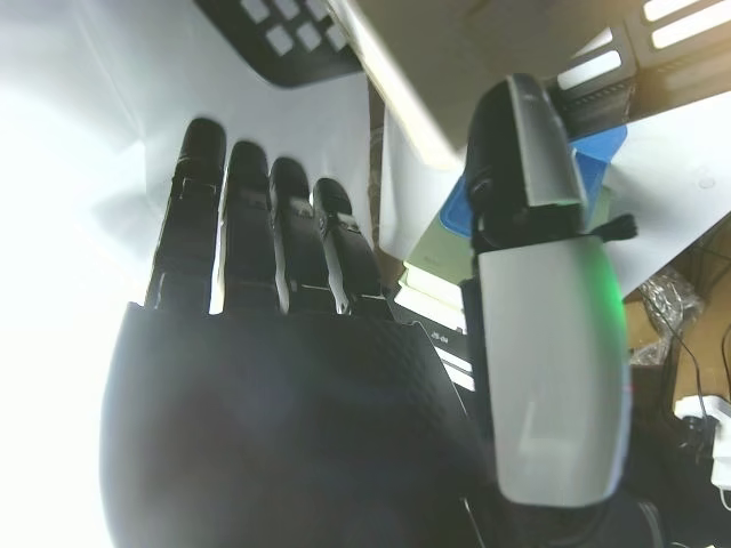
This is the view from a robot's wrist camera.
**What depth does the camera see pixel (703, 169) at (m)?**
0.371m

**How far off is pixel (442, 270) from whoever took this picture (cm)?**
34.2cm

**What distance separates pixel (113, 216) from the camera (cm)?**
27.6cm

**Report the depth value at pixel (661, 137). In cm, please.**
37.0cm

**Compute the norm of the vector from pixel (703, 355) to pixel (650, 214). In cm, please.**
53.5cm

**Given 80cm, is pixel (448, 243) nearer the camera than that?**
yes

